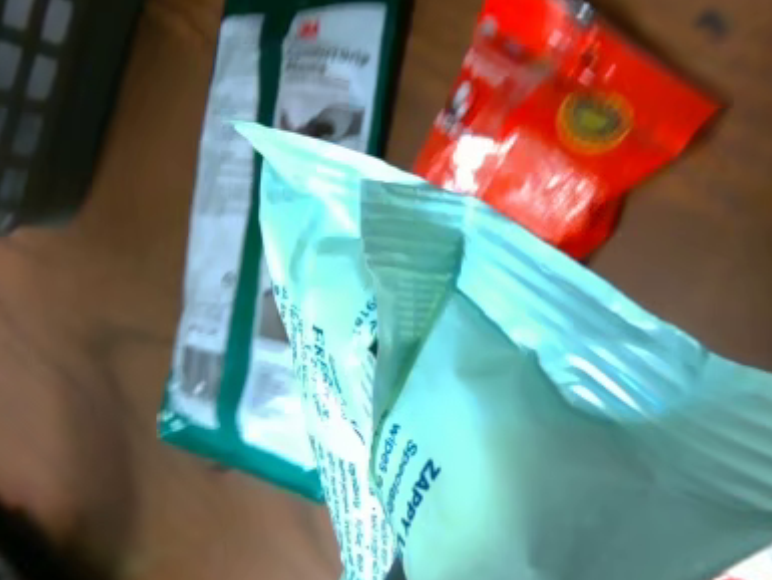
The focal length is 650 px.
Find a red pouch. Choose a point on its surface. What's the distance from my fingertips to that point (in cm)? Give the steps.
Where the fingertips would meet: at (469, 577), depth ≈ 9.5 cm
Red pouch: at (568, 117), depth ≈ 26.9 cm
Forward = object depth − fingertip depth = 26.9 − 9.5 = 17.4 cm
Right of the fingertips ≈ 4.0 cm
Down from the fingertips ≈ -12.6 cm
Total distance = √(forward² + right² + down²) = √(17.4² + 4.0² + (-12.6)²) = 21.9 cm
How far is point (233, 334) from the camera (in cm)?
37.4
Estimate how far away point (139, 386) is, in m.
0.433
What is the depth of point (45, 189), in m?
0.448
